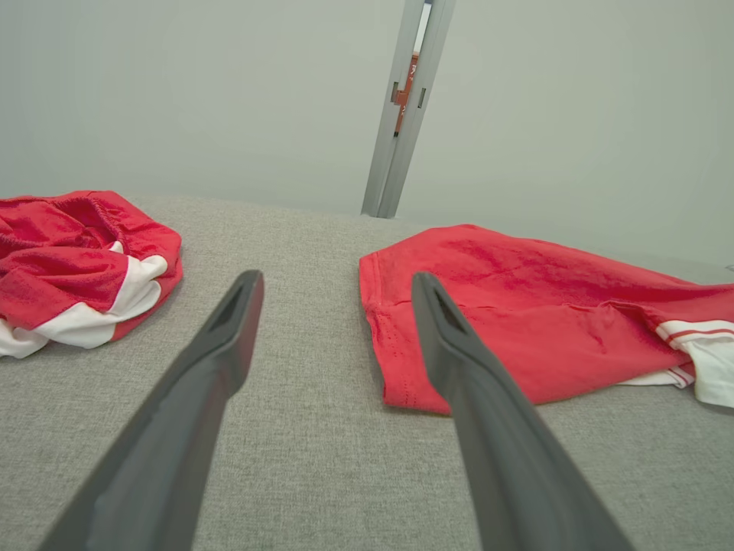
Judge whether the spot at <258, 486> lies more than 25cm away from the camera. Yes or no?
no
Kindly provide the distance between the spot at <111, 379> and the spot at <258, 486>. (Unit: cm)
My estimate is 10.7cm.
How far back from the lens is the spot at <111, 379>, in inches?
8.0in from the camera.
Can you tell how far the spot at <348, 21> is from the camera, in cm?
It's about 60.1cm away.
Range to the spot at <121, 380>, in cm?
About 20.5cm.
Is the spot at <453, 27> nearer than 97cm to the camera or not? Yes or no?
yes
